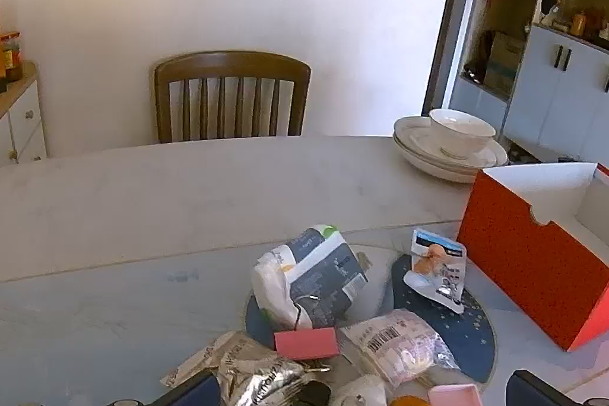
Operator: Taking image rows numbered from the top, is the row of the grey-white pack minus the row of the silver foil packet near (256, 378) negative or positive?
Robot: negative
Operator: In a left-right mirrored copy of this photo, which side shows the red box near (571, 254), left or right?
Robot: left
Operator: If the silver foil packet near (256, 378) and the white figurine exchange spots in this image, where does the silver foil packet near (256, 378) sit relative to the white figurine, right or left?
Robot: right
